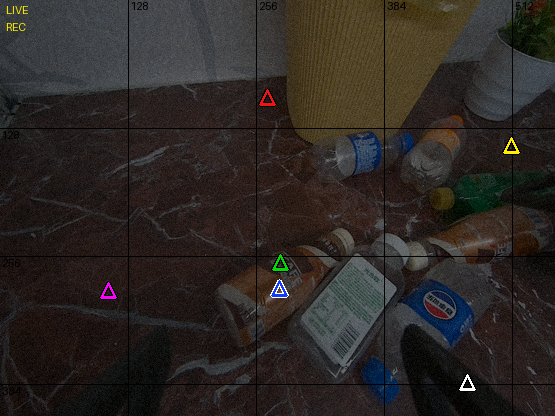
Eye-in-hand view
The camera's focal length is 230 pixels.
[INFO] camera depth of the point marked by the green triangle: 9.2 inches
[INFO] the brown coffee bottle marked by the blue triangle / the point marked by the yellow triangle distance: 20.1 inches
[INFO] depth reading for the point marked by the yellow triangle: 16.4 inches
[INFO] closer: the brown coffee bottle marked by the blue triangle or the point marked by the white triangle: the point marked by the white triangle
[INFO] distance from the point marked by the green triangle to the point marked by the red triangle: 13.8 inches
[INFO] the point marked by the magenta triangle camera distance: 10.7 inches
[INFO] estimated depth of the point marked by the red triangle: 18.5 inches
